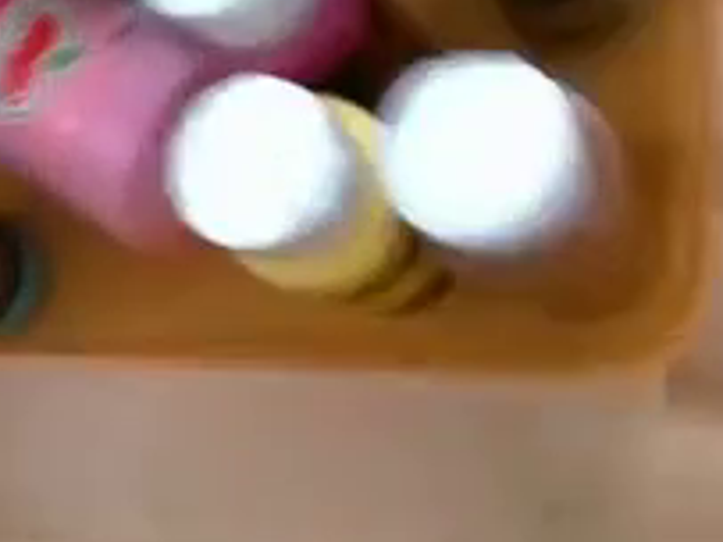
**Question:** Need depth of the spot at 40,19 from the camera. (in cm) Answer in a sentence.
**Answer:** I'd estimate 25.5 centimeters.

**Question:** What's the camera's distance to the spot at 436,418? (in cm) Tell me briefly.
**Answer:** 26.9 centimeters.

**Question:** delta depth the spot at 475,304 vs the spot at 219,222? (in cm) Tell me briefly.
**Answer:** Approximately 8.8 centimeters.

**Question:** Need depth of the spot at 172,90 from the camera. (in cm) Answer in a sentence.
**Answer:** It's about 24.5 centimeters away.

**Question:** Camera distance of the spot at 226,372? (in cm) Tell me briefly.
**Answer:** Somewhere near 28.6 centimeters.

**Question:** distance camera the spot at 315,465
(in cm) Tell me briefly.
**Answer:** Depth: 27.6 centimeters.

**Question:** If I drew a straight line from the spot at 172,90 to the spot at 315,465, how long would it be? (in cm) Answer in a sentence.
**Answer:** That's roughly 9.4 centimeters.

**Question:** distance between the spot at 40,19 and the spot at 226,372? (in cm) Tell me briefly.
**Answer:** ~9.4 centimeters

